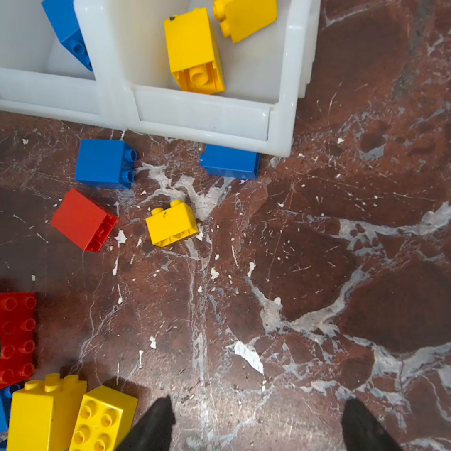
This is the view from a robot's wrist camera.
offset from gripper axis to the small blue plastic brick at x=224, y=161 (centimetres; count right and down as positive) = (-1.9, -5.0)
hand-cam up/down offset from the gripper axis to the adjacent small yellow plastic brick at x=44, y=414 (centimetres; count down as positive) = 8.9
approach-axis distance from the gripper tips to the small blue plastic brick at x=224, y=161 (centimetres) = 14.6
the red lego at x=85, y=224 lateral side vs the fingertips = left
